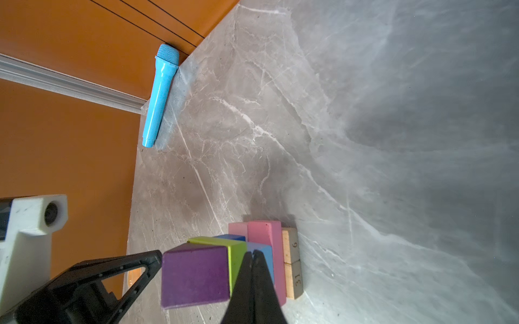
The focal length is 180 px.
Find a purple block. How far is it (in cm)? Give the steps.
Location: (195, 265)
Edges: (161, 276), (228, 273)
Size in pixels = sqrt((228 - 161)^2 + (276 - 273)^2) = 67 px
Physical size ≈ 4.2 cm
Distance = focal length * physical size / size in pixels = 180 * 4.2 / 67 = 11.3 cm
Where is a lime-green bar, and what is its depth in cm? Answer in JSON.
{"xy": [236, 246], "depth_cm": 12.4}
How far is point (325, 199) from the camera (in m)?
0.152
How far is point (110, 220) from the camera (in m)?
0.568
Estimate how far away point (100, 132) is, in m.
0.584
